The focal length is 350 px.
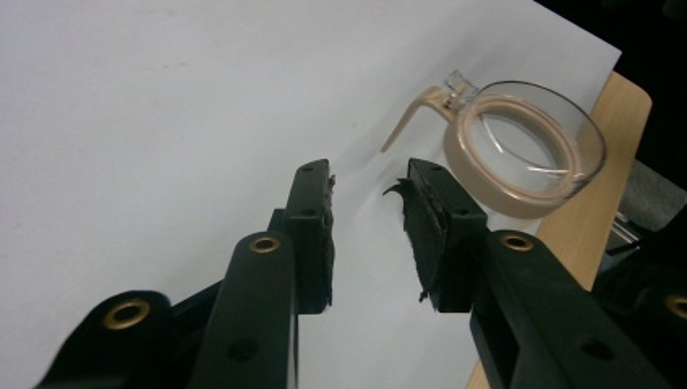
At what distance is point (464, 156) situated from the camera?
19.0 centimetres

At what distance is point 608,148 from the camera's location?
1.296 feet

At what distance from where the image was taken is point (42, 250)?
7.94 inches

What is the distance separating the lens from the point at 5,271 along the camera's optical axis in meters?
0.192

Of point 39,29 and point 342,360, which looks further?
point 39,29

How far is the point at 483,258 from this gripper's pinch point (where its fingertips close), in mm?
45

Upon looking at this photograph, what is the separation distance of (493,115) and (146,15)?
31.1 cm

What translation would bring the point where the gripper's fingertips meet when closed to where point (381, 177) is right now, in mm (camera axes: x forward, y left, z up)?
(179, -26, 9)

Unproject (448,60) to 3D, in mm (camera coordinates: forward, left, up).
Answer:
(391, -116, 149)

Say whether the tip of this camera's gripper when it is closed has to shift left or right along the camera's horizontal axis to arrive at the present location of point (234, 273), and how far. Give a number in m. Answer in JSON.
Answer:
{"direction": "left", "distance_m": 0.025}

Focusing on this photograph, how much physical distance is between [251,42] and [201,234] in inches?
7.77

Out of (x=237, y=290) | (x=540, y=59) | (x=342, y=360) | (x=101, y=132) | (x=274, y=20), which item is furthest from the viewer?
(x=540, y=59)

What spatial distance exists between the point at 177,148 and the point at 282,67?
126 millimetres

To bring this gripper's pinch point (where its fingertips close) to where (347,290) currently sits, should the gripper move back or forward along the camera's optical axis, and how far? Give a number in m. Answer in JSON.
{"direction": "forward", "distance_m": 0.125}

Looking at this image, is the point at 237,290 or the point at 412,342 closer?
the point at 237,290

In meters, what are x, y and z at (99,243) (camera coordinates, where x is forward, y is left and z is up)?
(0.211, 0.147, -0.030)

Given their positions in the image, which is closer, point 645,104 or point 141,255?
point 141,255

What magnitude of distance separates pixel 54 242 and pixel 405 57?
34.0 centimetres

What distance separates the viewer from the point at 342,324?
0.724 feet

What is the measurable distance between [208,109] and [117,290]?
14.8 cm

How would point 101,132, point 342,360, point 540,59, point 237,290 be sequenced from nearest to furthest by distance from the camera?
point 237,290 < point 342,360 < point 101,132 < point 540,59

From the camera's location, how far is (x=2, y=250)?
197 mm

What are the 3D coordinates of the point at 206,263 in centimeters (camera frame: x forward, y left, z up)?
(22.0, 8.6, -4.3)

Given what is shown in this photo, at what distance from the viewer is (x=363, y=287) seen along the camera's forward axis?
23.6cm

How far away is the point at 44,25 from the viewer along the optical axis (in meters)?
0.285

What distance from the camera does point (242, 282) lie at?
6.4cm
